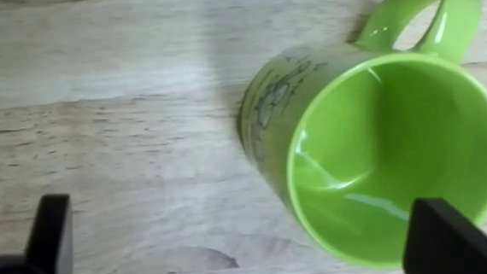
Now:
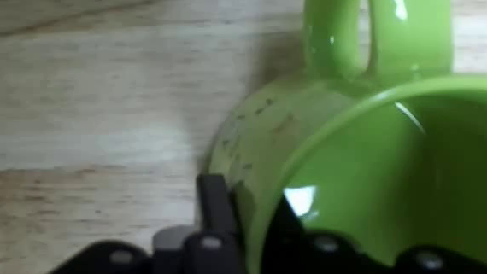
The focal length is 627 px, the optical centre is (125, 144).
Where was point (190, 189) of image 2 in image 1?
[213, 110]
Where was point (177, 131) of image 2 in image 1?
[202, 67]
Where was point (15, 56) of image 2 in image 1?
[85, 16]
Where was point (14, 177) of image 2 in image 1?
[85, 105]
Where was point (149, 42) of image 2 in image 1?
[182, 3]
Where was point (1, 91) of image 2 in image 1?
[75, 42]
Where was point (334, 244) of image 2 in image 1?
on the gripper
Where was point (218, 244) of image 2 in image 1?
on the gripper
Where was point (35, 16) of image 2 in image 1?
out of view
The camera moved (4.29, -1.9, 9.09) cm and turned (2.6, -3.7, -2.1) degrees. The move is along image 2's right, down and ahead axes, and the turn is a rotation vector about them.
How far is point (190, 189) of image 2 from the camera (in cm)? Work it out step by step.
In image 1: (213, 110)
Lens distortion: small
Corrected for the turn = (213, 110) rotated by (-2.6, 3.7, 2.1) degrees = (255, 142)
Shift in x = 255 - 190 = 65 px
Pixels from centre = 255 - 125 = 130 px
Depth = (focal length * move right - pixels from centre * move ahead) / shift = (627 * 4.29 - 130 * 9.09) / 65 = (2689.83 - 1181.7) / 65 = 1508.13 / 65 = 23.2 cm
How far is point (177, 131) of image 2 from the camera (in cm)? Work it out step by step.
In image 1: (202, 67)
Lens distortion: small
Corrected for the turn = (202, 67) rotated by (-2.6, 3.7, 2.1) degrees = (245, 99)
Shift in x = 245 - 177 = 68 px
Pixels from centre = 245 - 125 = 120 px
Depth = (focal length * move right - pixels from centre * move ahead) / shift = (627 * 4.29 - 120 * 9.09) / 68 = (2689.83 - 1090.8) / 68 = 1599.03 / 68 = 23.5 cm
